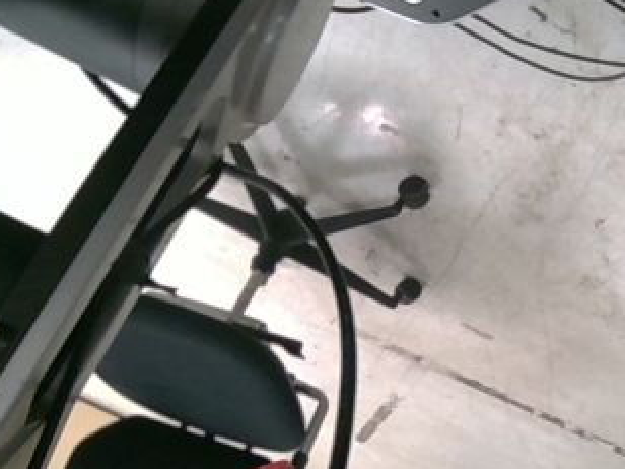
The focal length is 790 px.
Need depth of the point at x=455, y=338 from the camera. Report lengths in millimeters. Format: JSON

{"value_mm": 2174}

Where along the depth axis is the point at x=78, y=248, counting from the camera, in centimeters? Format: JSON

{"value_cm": 28.3}

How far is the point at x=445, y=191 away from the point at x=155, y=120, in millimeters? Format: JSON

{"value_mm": 1405}

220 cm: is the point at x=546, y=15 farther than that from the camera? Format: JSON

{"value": false}

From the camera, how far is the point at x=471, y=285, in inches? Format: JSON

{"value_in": 75.4}

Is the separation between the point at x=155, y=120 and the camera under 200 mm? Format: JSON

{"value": false}

